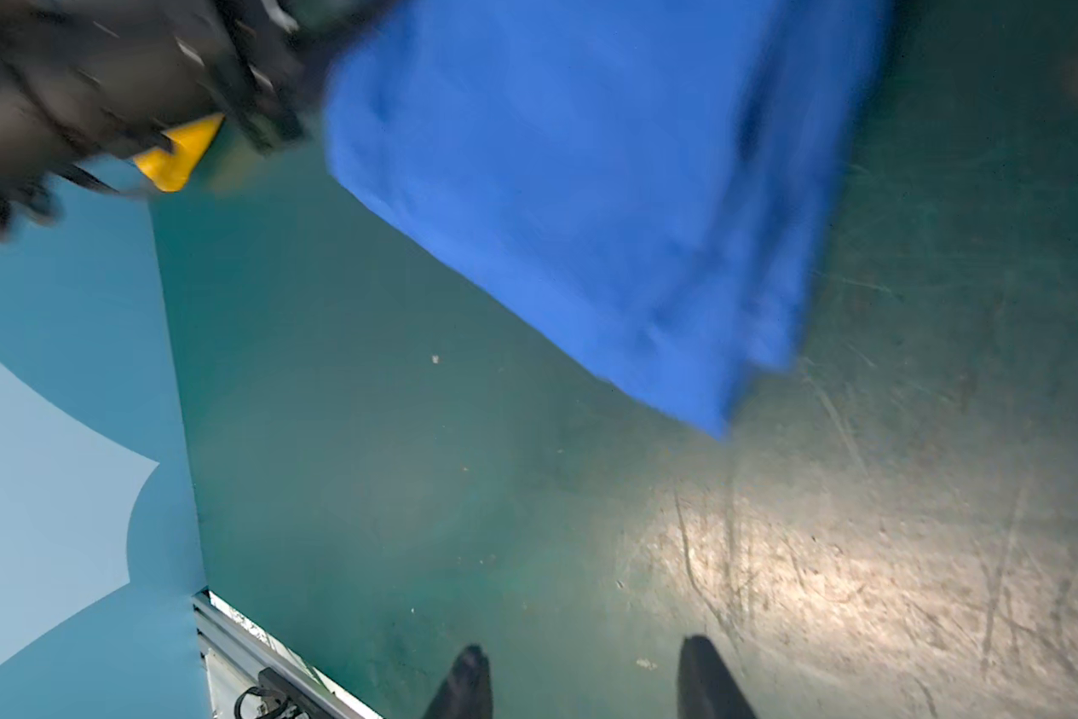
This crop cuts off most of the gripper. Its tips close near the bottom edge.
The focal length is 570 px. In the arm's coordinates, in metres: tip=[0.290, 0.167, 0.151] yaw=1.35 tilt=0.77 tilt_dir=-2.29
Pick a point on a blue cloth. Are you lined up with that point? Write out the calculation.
Blue cloth: pixel (589, 118)
Where the gripper would land, going straight down: (823, 469)
Error right in the image ~ -0.075 m
Error up in the image ~ 0.115 m
Image right, in the arm's axes = (cos(yaw), sin(yaw)) = (cos(1.35), sin(1.35)) = (0.219, 0.976)
Image up, in the arm's axes = (-sin(yaw), cos(yaw)) = (-0.976, 0.219)
Move = error right * image right + error up * image up = -0.075 * (0.219, 0.976) + 0.115 * (-0.976, 0.219) = (-0.129, -0.048) m
Goal = tip + move = (0.290, 0.167) + (-0.129, -0.048) = (0.161, 0.119) m
Length of the move = sqrt((-0.129)**2 + (-0.048)**2) = 0.138 m
Lined up (within 0.02 m)? 0.138 >= 0.02, so no
